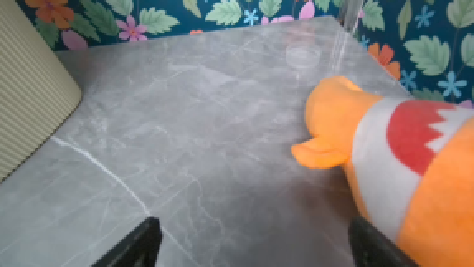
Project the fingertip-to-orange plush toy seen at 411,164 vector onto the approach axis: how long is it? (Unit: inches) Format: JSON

{"result_in": 0.9}

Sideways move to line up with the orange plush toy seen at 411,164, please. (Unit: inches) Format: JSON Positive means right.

{"right_in": 3.5}

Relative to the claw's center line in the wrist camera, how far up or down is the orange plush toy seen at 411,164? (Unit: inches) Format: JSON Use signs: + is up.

{"up_in": 0.7}

